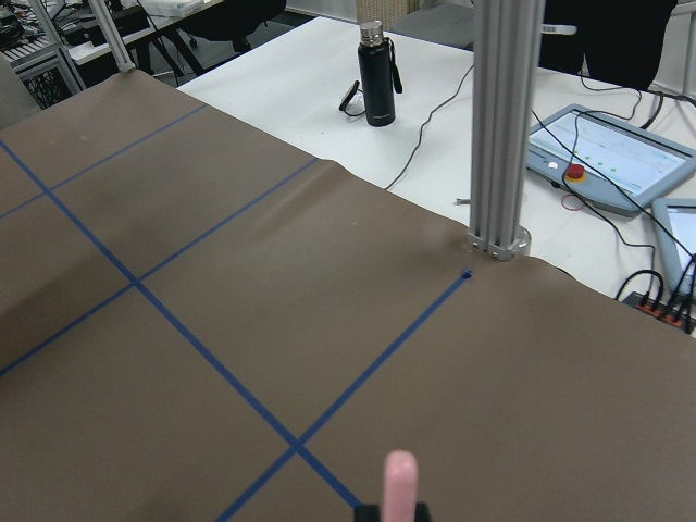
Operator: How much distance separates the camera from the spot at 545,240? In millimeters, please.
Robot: around 866 millimeters
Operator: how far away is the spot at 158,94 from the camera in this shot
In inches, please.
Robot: around 50.3 inches
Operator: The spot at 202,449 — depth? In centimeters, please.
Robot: around 57.9 centimeters
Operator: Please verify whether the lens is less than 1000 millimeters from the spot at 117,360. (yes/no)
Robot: yes
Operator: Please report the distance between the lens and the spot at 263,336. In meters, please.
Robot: around 0.683 meters
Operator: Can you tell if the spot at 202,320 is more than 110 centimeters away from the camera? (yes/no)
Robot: no
